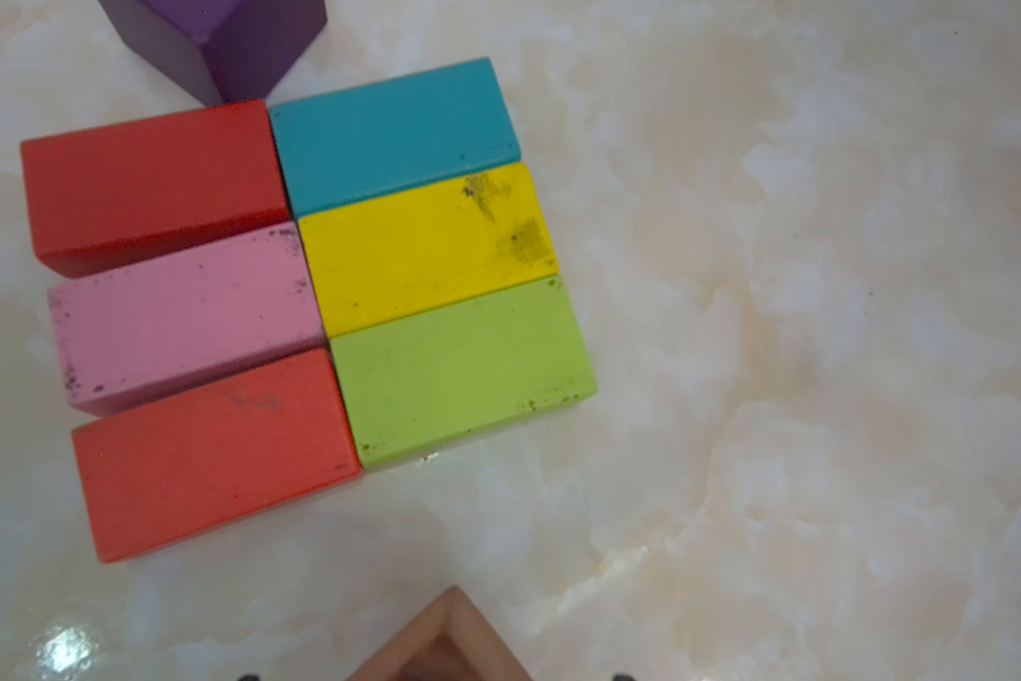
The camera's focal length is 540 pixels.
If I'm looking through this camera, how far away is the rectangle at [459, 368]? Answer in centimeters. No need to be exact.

That's 13 cm.

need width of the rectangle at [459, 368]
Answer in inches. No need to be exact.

That'd be about 1 in.

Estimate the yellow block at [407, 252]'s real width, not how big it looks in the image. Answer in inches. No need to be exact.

It measures about 1 in.

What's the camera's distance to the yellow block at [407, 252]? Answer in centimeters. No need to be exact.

Estimated at 13 cm.

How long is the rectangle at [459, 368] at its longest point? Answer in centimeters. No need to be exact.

Probably 6 cm.

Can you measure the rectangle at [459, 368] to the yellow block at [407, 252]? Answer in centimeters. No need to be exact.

roughly 3 cm

